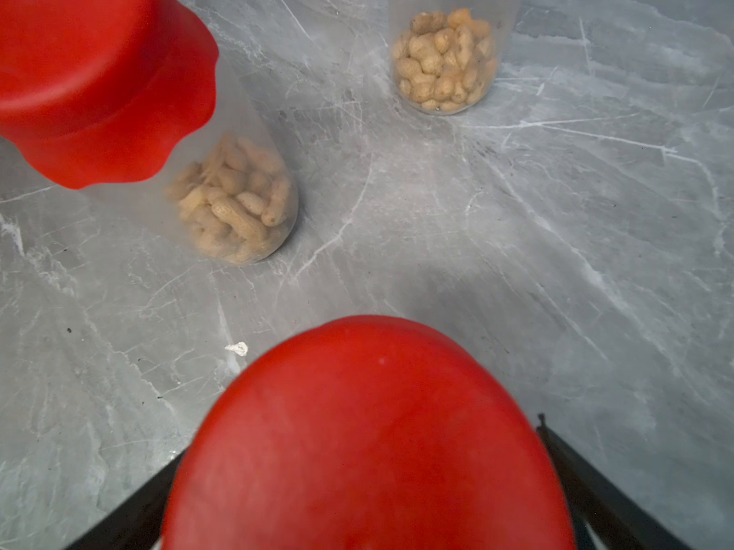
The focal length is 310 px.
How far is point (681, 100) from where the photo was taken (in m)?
0.201

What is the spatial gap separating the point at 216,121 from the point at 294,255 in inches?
3.88

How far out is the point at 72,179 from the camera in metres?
0.101

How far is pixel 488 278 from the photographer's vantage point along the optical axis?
18.6cm

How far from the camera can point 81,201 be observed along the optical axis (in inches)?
8.94

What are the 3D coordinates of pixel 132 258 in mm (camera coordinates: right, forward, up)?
(-156, 212, 10)

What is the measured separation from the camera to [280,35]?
0.811ft

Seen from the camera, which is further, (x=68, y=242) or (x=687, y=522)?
(x=68, y=242)

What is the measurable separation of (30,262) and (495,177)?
1.051 ft

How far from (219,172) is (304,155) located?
103mm

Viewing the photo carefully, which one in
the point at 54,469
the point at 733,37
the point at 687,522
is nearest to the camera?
the point at 687,522

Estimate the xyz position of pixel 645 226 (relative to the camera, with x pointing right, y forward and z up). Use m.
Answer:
(0.173, 0.184, 0.028)

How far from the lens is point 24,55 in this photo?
3.23 inches

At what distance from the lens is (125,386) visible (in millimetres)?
193

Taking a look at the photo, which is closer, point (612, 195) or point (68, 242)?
point (612, 195)

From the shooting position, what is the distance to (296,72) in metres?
0.237

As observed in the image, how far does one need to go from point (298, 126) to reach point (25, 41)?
0.505 feet

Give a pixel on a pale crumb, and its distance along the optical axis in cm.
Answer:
(238, 348), 19.1 cm
